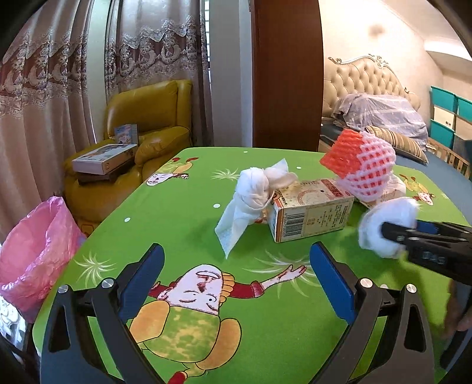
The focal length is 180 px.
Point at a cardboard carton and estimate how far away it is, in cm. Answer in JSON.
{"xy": [310, 210], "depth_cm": 18.1}
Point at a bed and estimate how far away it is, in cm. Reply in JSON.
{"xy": [383, 112], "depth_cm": 114.7}
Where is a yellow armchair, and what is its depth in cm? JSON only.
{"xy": [147, 124], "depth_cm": 124.9}
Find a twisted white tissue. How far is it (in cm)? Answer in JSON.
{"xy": [251, 192], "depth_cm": 18.1}
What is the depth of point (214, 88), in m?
1.270
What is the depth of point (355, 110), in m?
1.220
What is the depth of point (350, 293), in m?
0.061
